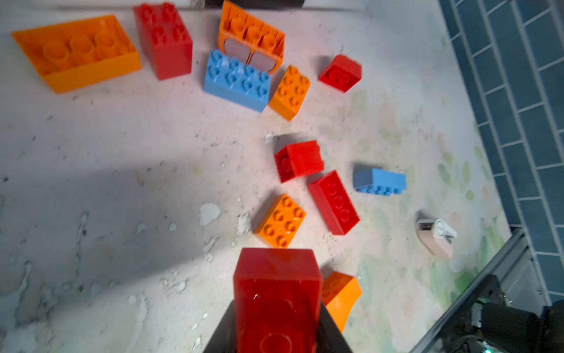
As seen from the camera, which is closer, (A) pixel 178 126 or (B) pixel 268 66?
(A) pixel 178 126

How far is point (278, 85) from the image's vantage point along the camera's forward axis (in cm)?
23.8

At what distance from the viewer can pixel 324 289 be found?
0.213m

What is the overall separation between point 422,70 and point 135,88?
49.4 cm

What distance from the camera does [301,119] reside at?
0.247 metres

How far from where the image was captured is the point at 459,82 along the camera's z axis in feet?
1.516

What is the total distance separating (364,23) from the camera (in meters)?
0.334

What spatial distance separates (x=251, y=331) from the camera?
2.69 inches

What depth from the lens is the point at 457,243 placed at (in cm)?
36.2

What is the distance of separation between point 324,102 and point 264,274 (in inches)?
9.96

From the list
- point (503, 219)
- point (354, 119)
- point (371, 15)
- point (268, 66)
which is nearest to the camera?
point (268, 66)

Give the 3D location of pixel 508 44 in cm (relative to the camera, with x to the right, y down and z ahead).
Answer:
(51.4, -29.8, 43.7)

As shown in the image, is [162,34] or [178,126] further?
[178,126]

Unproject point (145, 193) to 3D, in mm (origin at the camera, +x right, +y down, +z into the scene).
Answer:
(-109, 3, 165)

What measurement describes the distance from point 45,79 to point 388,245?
0.381 meters

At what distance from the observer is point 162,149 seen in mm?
175

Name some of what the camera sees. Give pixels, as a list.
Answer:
- red brick (278, 290)

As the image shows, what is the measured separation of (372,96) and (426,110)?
154mm
